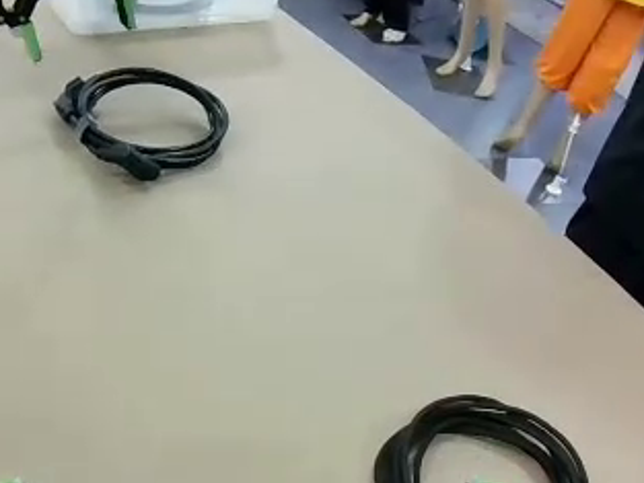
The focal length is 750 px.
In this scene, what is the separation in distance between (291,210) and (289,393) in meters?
0.21

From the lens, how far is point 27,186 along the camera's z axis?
614 mm

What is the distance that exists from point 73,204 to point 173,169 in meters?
0.10

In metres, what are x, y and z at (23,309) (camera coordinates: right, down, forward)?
(-0.209, 0.046, 0.493)

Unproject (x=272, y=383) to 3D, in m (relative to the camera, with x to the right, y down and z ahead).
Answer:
(-0.032, 0.093, 0.482)

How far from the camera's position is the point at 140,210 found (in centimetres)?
61.0

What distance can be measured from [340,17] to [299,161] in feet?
10.51

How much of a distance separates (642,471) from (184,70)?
64.0 cm

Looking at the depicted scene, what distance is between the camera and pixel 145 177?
633mm

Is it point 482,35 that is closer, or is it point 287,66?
point 287,66

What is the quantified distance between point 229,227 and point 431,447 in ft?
0.83

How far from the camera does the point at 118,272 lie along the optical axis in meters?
0.54

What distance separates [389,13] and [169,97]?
3.09 metres

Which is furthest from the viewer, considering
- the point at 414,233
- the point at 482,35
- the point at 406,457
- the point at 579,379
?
the point at 482,35

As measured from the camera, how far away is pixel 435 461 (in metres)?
0.45

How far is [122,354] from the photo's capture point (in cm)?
47.8

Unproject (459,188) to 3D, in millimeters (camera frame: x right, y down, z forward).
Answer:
(137, -54, 732)

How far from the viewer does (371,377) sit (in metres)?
0.50

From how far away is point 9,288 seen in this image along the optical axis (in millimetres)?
508

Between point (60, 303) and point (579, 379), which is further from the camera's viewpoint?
point (579, 379)

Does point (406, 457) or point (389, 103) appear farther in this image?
point (389, 103)

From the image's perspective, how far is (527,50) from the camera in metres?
3.83

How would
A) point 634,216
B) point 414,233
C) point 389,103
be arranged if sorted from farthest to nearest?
point 389,103
point 634,216
point 414,233
